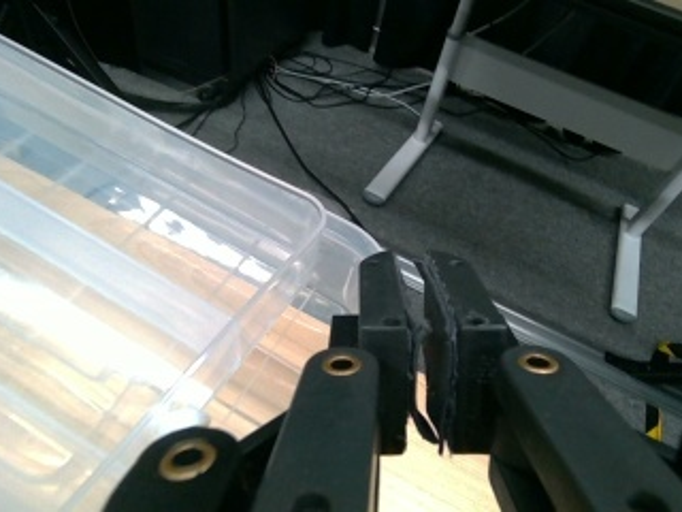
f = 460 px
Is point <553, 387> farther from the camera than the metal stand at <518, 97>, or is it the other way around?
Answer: The farther one is the metal stand at <518, 97>.
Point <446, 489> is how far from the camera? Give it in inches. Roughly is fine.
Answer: It's about 11in away.
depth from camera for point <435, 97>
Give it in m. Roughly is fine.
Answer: 1.44m from the camera.
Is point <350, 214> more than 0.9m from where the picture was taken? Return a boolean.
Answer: True
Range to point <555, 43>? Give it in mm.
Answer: That's 1469mm.
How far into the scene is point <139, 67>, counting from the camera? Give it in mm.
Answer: 1540mm.
